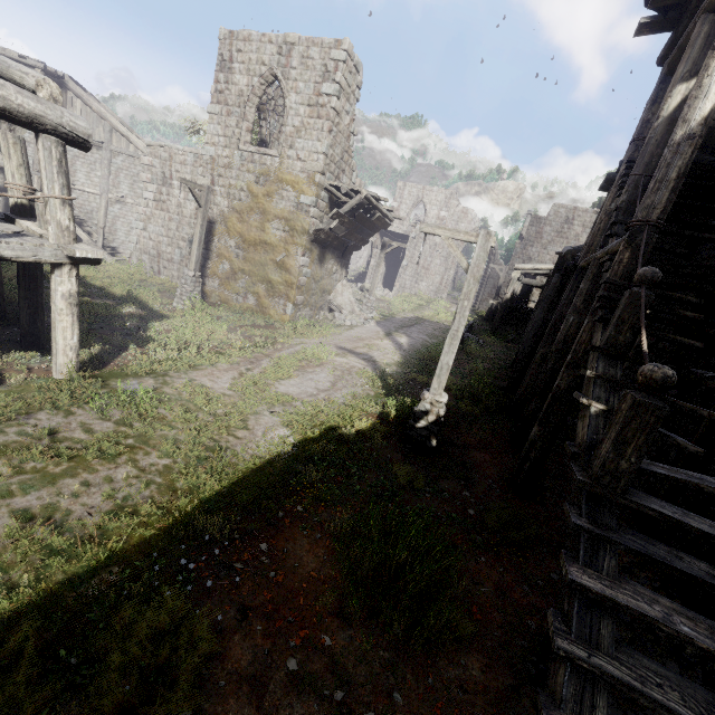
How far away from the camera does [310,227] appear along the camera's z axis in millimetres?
15391

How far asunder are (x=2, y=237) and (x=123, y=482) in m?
4.96

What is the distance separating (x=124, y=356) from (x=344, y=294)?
12.8m

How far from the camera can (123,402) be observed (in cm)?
666

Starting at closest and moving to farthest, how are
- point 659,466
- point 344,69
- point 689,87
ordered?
point 659,466, point 689,87, point 344,69

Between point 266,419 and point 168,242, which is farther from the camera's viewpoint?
point 168,242

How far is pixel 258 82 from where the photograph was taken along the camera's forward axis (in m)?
15.0

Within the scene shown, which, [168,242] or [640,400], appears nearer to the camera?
[640,400]

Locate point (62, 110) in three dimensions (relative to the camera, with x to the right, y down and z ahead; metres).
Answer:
(-5.25, -4.40, 6.35)

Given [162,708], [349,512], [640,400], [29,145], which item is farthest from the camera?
[29,145]

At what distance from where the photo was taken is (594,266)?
26.7 ft

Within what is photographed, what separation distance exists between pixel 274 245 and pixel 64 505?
44.2 ft

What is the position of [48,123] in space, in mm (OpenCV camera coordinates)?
(-5303, -4018, 6137)

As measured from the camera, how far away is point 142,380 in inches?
303

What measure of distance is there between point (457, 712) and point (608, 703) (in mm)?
1241

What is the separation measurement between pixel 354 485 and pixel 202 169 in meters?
16.6

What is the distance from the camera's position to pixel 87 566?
362 centimetres

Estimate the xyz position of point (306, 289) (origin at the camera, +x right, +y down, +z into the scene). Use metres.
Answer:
(-2.41, -3.20, 16.92)

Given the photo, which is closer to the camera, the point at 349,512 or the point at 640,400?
the point at 640,400

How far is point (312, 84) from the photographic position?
47.0 feet

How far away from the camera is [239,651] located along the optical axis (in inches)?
130

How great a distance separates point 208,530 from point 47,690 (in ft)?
6.28

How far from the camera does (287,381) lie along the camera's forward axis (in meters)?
9.63
